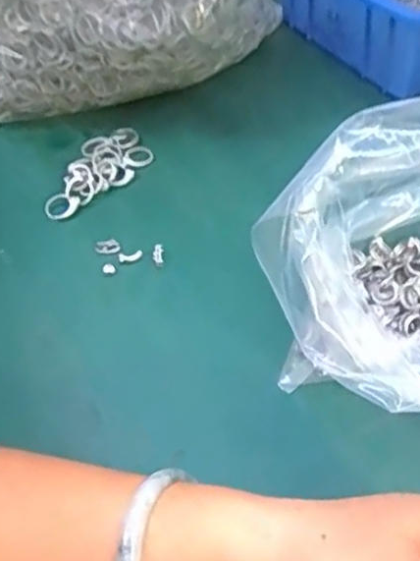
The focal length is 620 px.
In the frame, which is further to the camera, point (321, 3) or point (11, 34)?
point (321, 3)

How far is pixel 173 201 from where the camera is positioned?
0.48 metres

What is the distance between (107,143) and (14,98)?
0.08 meters

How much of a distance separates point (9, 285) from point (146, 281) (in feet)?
0.30

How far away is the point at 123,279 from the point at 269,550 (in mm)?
250

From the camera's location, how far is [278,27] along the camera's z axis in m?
0.64

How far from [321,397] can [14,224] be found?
0.863ft

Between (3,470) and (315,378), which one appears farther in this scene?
(315,378)

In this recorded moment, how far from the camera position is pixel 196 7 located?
47.6 centimetres

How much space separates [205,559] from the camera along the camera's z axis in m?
0.23

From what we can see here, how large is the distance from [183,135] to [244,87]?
0.09 metres

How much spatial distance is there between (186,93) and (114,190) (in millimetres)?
135

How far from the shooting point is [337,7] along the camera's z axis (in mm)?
556

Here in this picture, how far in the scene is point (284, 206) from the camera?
1.030 feet

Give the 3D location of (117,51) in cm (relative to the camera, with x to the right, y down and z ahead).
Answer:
(-6.3, -16.2, 47.7)

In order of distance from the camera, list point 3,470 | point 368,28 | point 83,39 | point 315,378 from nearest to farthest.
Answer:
point 3,470, point 315,378, point 83,39, point 368,28

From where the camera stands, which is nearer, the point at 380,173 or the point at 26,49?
the point at 380,173

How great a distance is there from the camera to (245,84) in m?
0.59

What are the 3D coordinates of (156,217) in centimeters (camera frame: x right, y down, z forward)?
(-3.7, -4.4, 47.0)

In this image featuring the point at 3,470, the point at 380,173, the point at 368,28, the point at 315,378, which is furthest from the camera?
the point at 368,28

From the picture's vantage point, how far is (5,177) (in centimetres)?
51.7

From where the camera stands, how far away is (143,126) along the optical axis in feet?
1.79

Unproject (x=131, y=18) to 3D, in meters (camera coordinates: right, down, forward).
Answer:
(-0.052, -0.183, 0.470)
